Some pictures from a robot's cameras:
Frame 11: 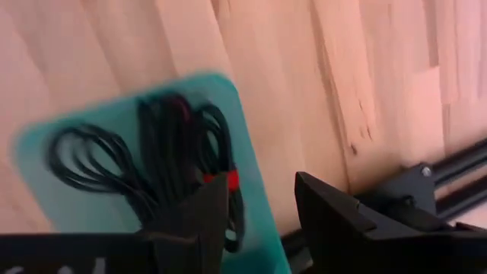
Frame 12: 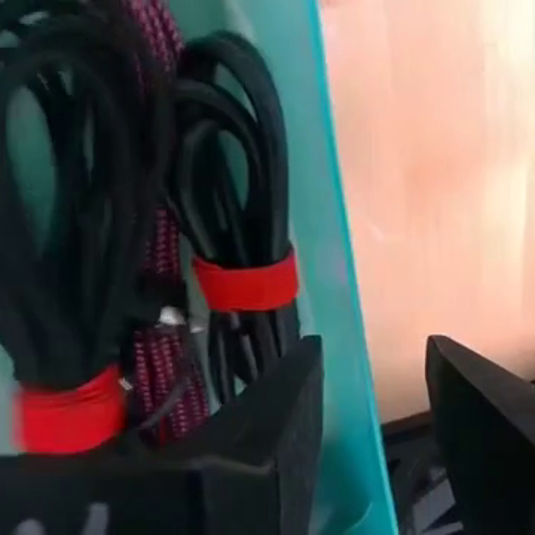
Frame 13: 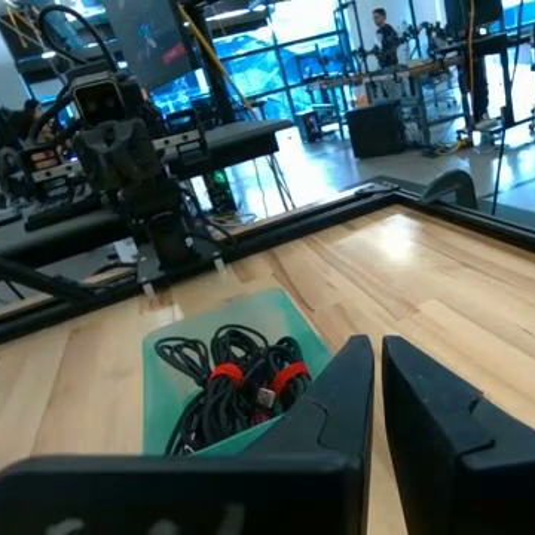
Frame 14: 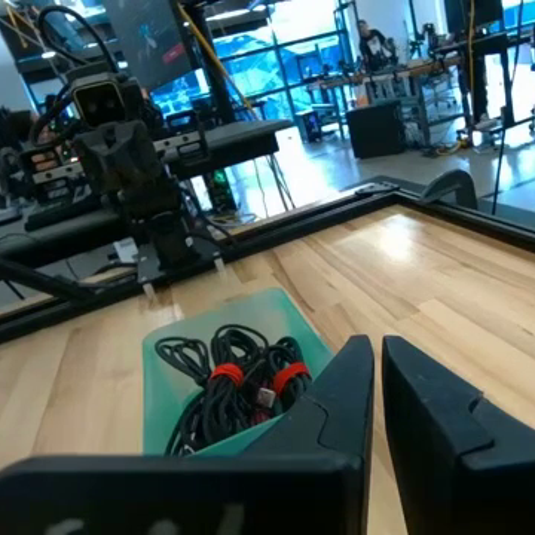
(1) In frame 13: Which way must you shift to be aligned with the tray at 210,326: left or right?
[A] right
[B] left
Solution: [B] left
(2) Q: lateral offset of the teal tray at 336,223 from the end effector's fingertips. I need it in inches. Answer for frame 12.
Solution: left by 0.4 inches
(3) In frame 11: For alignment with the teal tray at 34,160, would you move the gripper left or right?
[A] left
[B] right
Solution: [A] left
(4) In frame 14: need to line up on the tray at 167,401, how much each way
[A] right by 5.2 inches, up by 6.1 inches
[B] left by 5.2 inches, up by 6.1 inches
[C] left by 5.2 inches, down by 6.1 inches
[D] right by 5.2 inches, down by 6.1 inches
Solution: [C] left by 5.2 inches, down by 6.1 inches
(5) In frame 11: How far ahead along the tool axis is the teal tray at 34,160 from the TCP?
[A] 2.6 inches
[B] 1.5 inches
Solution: [A] 2.6 inches
